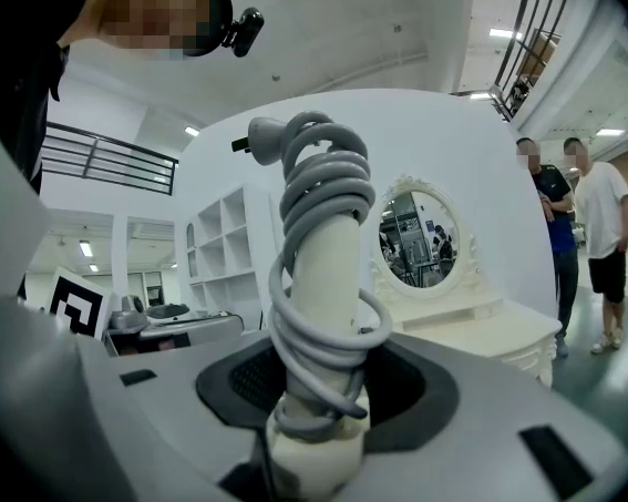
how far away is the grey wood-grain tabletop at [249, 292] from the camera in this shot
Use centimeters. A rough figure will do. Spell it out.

No grey wood-grain tabletop in view.

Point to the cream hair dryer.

[328, 267]

